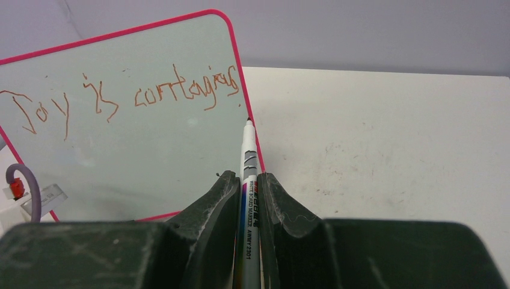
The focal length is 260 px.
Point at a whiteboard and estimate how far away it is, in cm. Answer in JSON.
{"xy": [124, 103], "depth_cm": 36.2}
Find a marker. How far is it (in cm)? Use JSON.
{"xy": [246, 261], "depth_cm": 9.9}
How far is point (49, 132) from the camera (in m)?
0.369
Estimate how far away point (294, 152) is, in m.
0.500
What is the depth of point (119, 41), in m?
0.334
